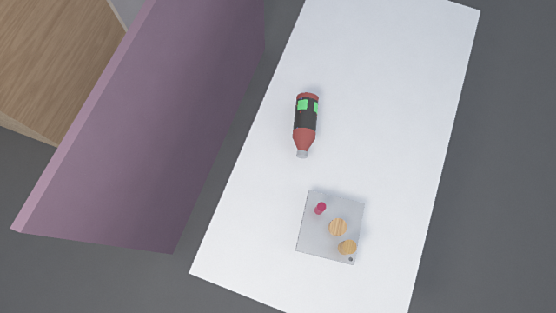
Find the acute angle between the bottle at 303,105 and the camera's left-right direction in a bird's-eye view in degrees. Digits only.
84
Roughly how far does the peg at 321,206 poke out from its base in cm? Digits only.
6
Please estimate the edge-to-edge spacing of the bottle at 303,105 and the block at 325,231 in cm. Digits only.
9
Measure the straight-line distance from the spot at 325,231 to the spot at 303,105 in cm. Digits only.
34
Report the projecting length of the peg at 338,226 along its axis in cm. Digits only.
3
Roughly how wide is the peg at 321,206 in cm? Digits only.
2
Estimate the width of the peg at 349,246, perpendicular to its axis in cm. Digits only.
3
